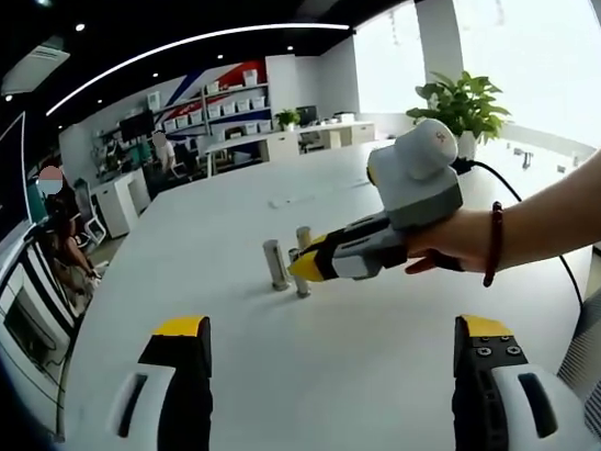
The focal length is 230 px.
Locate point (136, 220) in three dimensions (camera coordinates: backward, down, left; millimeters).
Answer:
(-2914, -58, 2536)

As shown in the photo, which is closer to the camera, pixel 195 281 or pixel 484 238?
pixel 484 238

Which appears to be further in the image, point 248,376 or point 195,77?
point 195,77

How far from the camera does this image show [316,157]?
1.04 m

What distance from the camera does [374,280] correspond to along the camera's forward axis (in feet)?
0.90

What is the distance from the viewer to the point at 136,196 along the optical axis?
3.03 meters

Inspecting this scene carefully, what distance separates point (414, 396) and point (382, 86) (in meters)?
4.17

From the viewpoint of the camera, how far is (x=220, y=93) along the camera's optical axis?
14.343 ft

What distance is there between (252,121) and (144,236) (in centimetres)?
493.9

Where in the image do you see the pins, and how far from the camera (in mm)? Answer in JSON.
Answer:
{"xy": [278, 265], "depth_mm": 275}

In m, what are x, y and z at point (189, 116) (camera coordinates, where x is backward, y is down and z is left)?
(-4.338, -2.359, 2.548)

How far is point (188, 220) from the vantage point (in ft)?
1.87

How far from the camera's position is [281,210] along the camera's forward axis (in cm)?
52.5

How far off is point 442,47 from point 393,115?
153.2 cm

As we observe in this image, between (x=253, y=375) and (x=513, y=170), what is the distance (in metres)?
0.99

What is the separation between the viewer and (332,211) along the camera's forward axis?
0.48 m

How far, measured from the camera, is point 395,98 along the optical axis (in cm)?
305.1

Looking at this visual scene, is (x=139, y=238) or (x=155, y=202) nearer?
(x=139, y=238)
